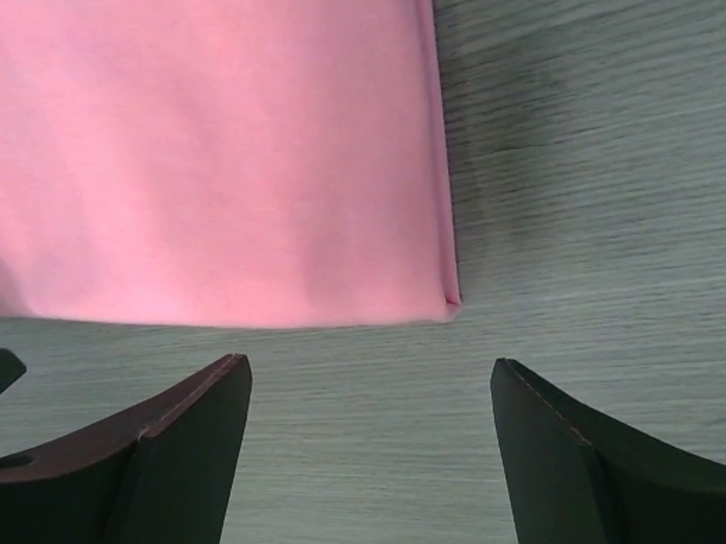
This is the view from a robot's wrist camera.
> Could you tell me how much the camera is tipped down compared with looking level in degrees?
Approx. 59 degrees
